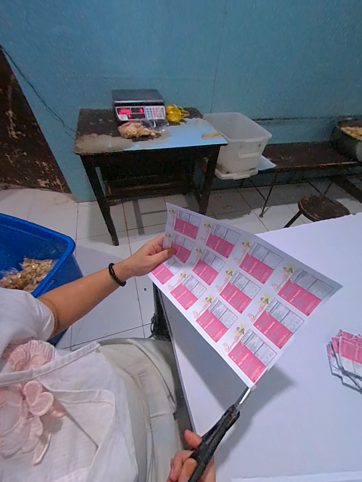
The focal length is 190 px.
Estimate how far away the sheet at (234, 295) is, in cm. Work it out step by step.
Endpoints: (167, 203), (303, 322)
Actual size ≈ 32.5 cm
Apparent size = sqrt((303 - 167)^2 + (322 - 203)^2) = 181 px
Distance from the camera = focal length * actual size / apparent size = 190 * 32.5 / 181 = 34.1 cm
